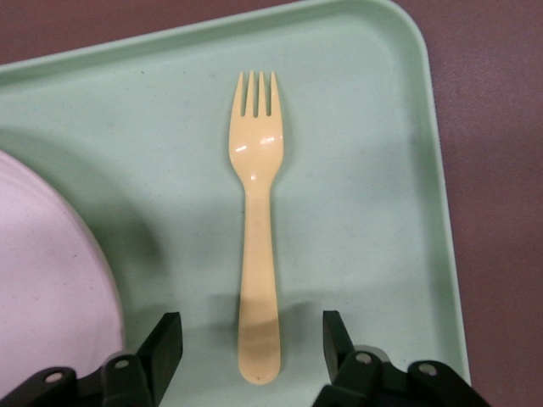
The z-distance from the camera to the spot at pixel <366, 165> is 16.2 cm.
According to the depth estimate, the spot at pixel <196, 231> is 16.9 cm from the camera.
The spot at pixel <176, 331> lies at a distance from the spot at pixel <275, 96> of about 11.8 cm.
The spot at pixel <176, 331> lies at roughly 14.7 cm from the camera.
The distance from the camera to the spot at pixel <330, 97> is 15.9 cm.
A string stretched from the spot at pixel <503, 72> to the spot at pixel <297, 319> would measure 16.0 cm.
